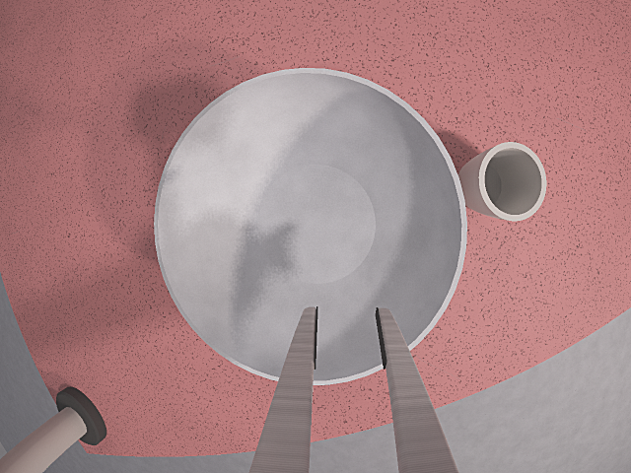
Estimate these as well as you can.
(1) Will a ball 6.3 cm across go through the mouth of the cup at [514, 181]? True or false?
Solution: False.
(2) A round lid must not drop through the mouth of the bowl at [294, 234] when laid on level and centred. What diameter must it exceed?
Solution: 18.0 cm.
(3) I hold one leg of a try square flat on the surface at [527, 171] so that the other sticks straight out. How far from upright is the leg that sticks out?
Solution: 89°.
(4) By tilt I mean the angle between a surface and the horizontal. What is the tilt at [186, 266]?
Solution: 70°.
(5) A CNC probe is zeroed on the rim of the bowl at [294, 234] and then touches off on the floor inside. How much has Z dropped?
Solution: 6.5 cm.
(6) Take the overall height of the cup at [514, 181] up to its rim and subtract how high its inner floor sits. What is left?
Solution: 5.8 cm.
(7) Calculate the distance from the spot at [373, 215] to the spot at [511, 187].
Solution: 10.3 cm.
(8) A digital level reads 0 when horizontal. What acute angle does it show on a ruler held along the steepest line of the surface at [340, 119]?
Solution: 48°.
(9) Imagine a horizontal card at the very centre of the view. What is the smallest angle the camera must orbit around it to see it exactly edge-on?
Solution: 78°.
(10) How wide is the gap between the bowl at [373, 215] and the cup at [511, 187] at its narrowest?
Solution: 1.3 cm.
